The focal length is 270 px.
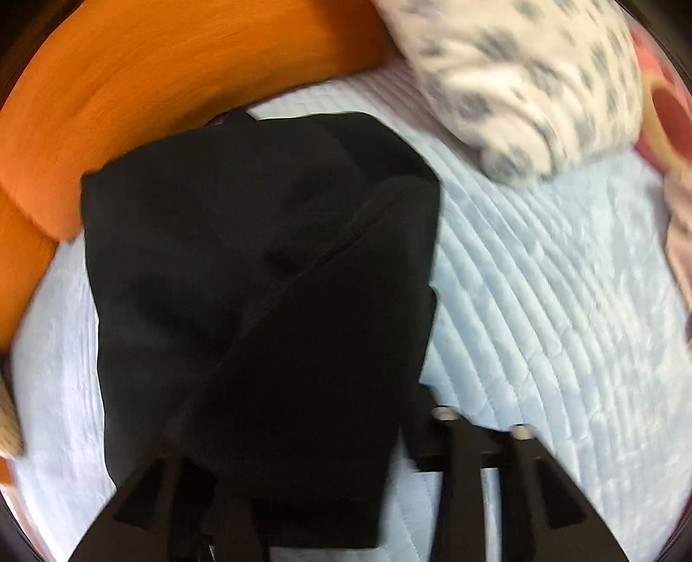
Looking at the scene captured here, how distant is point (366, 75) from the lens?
0.24 meters

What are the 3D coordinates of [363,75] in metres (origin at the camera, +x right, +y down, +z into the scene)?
(0.019, -0.266, 0.245)

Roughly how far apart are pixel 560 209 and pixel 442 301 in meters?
0.14

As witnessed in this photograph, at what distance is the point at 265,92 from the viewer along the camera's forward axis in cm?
24.0

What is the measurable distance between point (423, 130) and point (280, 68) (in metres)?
0.19

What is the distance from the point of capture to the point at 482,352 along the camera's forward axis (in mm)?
135

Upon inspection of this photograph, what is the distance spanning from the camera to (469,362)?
134 millimetres

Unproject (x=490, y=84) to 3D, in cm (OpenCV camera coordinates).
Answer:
(10.8, -15.6, 13.2)

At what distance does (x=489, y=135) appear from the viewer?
15.2 centimetres

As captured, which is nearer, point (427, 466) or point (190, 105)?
point (427, 466)

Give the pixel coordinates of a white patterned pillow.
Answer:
(519,77)

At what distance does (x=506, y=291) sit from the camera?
0.14 meters

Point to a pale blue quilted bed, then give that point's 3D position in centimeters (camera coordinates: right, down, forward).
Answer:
(541, 302), at (12.7, 0.8, 13.9)

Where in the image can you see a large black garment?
[259,276]

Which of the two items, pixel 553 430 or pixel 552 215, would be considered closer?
pixel 553 430

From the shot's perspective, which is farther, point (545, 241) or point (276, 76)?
point (276, 76)

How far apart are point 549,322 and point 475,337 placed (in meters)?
0.06

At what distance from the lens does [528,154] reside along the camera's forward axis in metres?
0.15

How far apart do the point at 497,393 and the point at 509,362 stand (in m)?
0.02

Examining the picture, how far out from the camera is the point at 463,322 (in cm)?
14.3
